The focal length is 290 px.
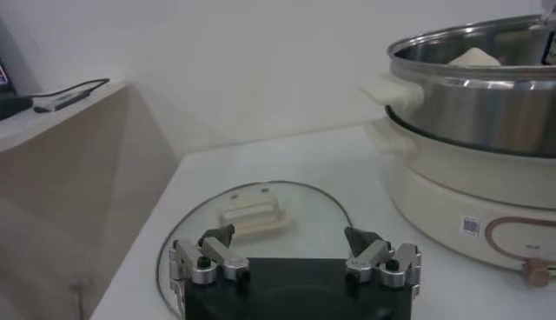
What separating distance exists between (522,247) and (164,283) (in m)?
0.404

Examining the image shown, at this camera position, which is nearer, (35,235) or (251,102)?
(251,102)

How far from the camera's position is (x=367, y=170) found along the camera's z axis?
52.0 cm

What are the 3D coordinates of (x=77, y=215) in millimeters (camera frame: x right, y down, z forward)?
(-580, 155, 814)

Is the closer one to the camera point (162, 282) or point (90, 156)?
point (162, 282)

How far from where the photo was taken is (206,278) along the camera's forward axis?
140mm

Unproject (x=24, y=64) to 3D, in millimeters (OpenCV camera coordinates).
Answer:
(-556, -210, 618)

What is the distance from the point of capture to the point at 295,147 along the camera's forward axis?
0.644m

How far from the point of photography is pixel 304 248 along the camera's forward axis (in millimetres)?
384

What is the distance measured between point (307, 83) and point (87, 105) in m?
0.437

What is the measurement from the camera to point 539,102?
213 mm

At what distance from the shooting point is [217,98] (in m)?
0.660

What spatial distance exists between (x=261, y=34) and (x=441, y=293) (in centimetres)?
54.4

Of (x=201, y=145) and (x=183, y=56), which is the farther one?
(x=201, y=145)

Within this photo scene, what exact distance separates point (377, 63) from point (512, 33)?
259mm

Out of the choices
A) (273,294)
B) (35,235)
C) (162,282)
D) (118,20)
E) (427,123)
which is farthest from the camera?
(35,235)

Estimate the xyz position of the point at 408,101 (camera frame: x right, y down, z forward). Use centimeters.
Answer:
(13.1, -6.0, 28.8)

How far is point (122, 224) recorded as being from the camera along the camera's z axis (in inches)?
32.80

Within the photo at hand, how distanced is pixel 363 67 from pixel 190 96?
0.397m

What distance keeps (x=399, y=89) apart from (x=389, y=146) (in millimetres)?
67

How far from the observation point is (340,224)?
0.409 meters

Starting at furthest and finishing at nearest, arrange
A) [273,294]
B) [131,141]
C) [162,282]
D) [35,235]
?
1. [35,235]
2. [131,141]
3. [162,282]
4. [273,294]

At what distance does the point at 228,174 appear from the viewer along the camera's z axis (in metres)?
0.591
